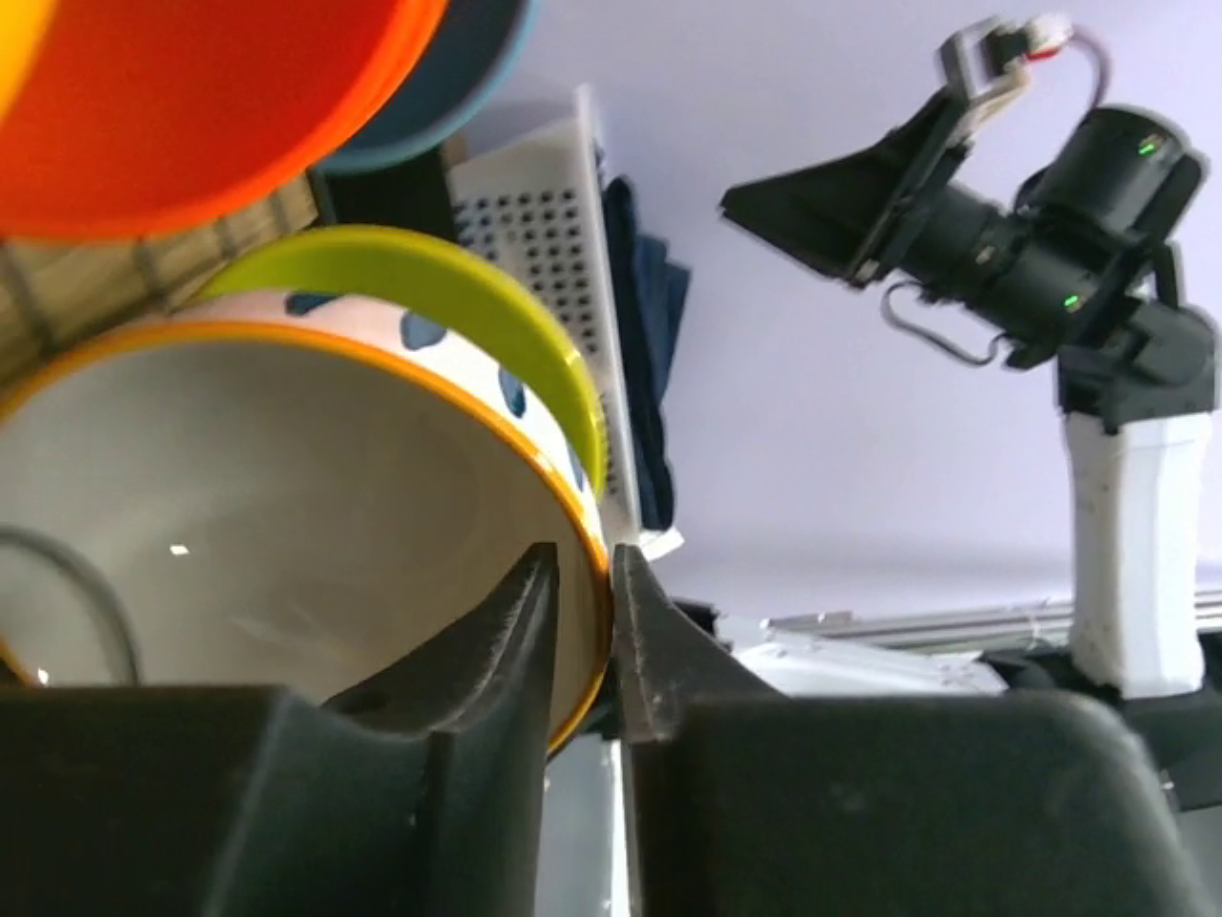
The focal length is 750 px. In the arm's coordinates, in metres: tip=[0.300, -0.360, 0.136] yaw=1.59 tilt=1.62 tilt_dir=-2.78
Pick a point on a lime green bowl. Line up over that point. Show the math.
Lime green bowl: at (434, 277)
Spot straight below the gripper: (113, 622)
Gap right in the image ≈ -0.048 m, after correcting for the viewing angle (in raw pixels, the point is right of the landing spot)
Gap up in the image ≈ 0.050 m
Image right, in the arm's axes = (cos(yaw), sin(yaw)) = (cos(1.59), sin(1.59)) = (-0.019, 1.000)
Image up, in the arm's axes = (-sin(yaw), cos(yaw)) = (-1.000, -0.019)
Move = gap right * image right + gap up * image up = -0.048 * (-0.019, 1.000) + 0.050 * (-1.000, -0.019) = (-0.049, -0.049) m
New position = tip + move = (0.300, -0.360) + (-0.049, -0.049) = (0.251, -0.409) m
Length of the move = sqrt((-0.049)^2 + (-0.049)^2) = 0.069 m
Lined up already (within 0.02 m)? 0.069 >= 0.02, so no
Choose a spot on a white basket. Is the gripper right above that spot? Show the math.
White basket: at (527, 199)
Spot straight below the gripper: (113, 622)
Gap right in the image ≈ -0.013 m, after correcting for the viewing angle (in raw pixels, the point is right of the landing spot)
Gap up in the image ≈ 0.349 m
Image right, in the arm's axes = (cos(yaw), sin(yaw)) = (cos(1.59), sin(1.59)) = (-0.019, 1.000)
Image up, in the arm's axes = (-sin(yaw), cos(yaw)) = (-1.000, -0.019)
Move = gap right * image right + gap up * image up = -0.013 * (-0.019, 1.000) + 0.349 * (-1.000, -0.019) = (-0.349, -0.020) m
New position = tip + move = (0.300, -0.360) + (-0.349, -0.020) = (-0.049, -0.380) m
Length of the move = sqrt((-0.349)^2 + (-0.020)^2) = 0.350 m
Lined up (within 0.02 m)? 0.350 >= 0.02, so no
